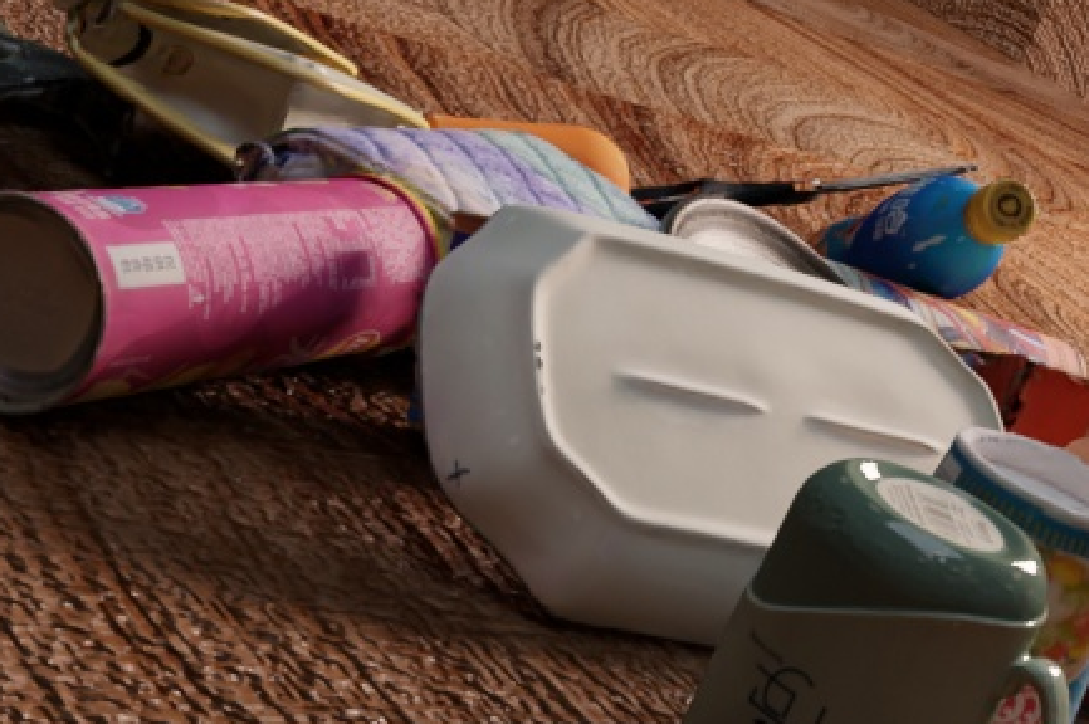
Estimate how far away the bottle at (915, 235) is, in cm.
121.8
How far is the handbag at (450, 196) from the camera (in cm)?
98.8
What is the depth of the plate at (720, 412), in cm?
82.4
